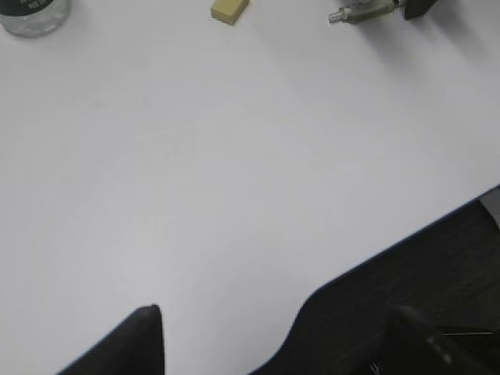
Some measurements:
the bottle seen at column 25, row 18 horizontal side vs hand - Left
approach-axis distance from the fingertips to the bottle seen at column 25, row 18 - 30.5cm
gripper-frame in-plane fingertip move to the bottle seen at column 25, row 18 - Left by 19.1cm; up by 8.1cm
